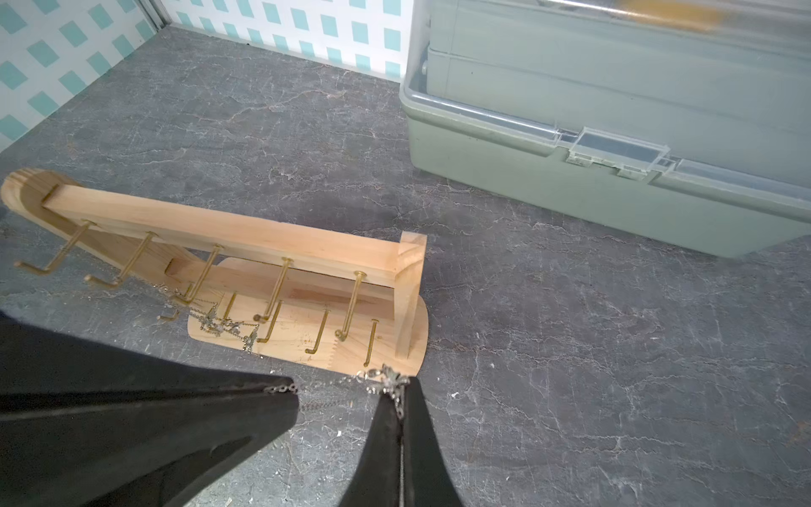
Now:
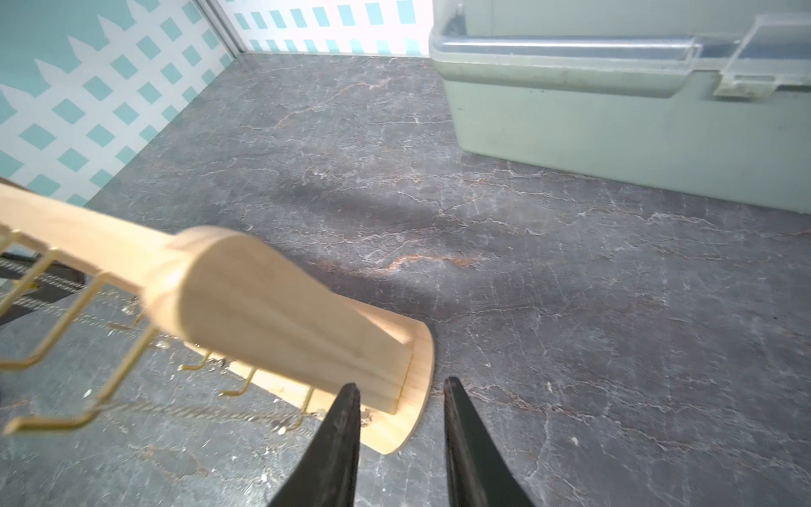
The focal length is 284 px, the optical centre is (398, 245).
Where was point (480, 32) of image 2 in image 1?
[438, 90]
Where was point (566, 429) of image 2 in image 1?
[487, 359]
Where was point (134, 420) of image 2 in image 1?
hidden
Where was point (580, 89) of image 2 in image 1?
[499, 143]
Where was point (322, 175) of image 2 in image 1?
[289, 176]
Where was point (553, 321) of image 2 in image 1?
[479, 293]
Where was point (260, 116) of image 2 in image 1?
[207, 106]
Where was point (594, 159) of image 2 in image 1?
[504, 185]
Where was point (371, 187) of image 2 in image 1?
[338, 191]
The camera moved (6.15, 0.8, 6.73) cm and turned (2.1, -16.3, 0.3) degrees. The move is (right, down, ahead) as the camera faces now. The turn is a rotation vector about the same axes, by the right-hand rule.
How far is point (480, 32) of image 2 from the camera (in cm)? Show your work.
Match in image 1: (438, 90)
Lens distortion: small, but non-square pixels can throw off triangulation
Depth ≈ 21.6 cm
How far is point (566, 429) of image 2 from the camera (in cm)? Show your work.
Match in image 1: (487, 359)
Lens distortion: small, but non-square pixels can throw off triangulation
Depth ≈ 18.1 cm
